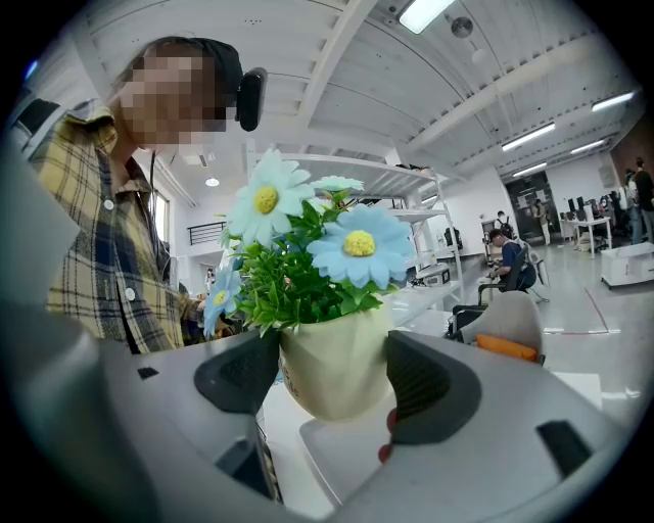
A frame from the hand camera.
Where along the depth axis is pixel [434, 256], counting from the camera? 1.32 m
